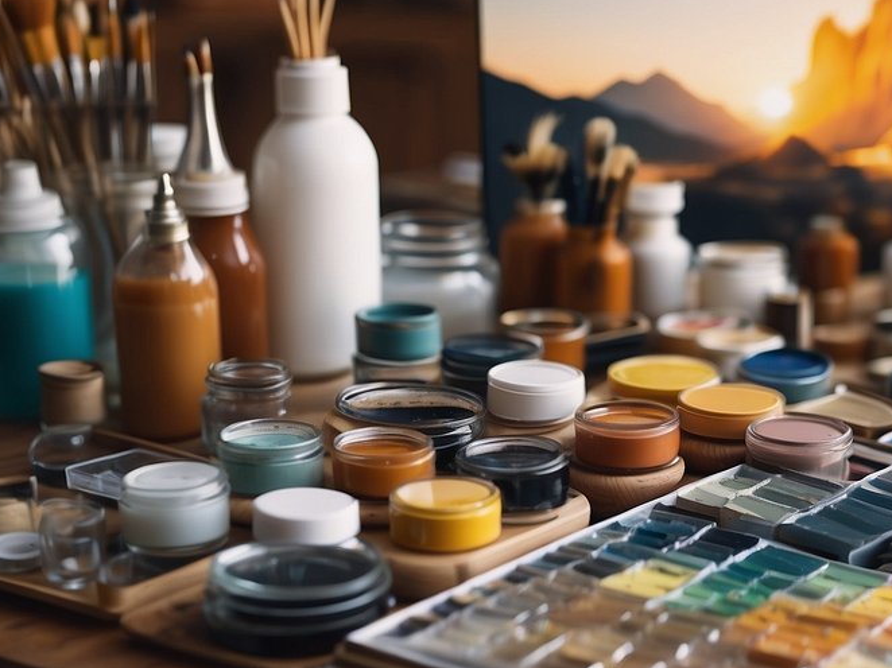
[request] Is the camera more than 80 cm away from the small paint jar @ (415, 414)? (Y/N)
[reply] Y
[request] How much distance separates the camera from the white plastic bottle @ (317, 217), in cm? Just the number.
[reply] 144
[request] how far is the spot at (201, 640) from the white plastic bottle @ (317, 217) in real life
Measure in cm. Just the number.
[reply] 34
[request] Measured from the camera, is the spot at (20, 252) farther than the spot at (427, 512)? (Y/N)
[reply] Y
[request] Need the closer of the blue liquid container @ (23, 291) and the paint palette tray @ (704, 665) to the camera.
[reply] paint palette tray
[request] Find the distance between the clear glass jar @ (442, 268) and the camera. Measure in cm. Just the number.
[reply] 152
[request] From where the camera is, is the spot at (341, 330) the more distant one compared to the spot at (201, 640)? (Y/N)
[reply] Y
